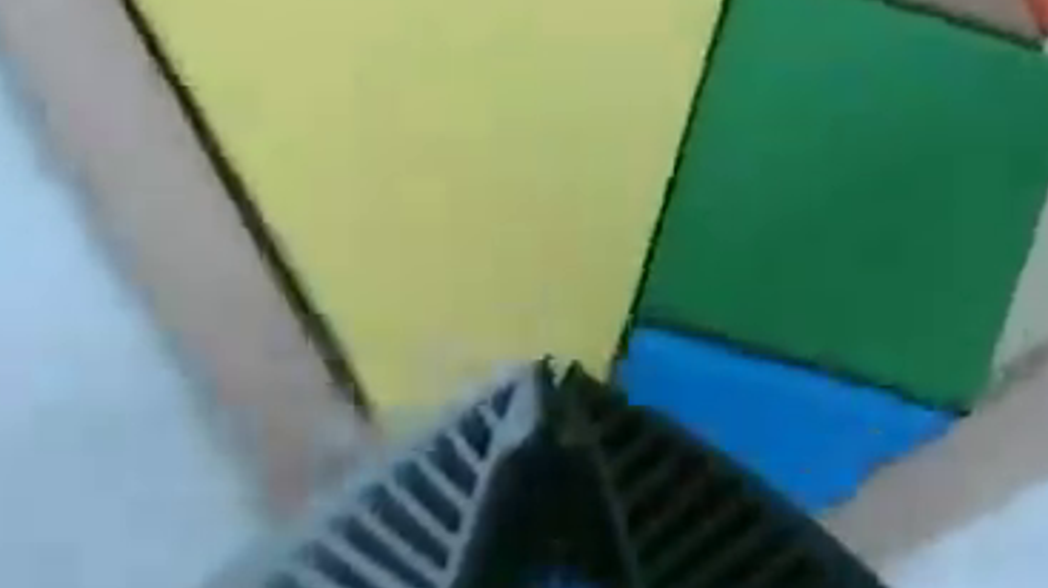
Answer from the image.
To make the green square bump the yellow triangle by a sideways shove, should the shove go leftward or rightward, as the camera sees it? Format: JSON

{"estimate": "leftward"}

After a horizontal flip of the picture, would the green square sit further to the left or right than the yellow triangle? Format: JSON

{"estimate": "left"}

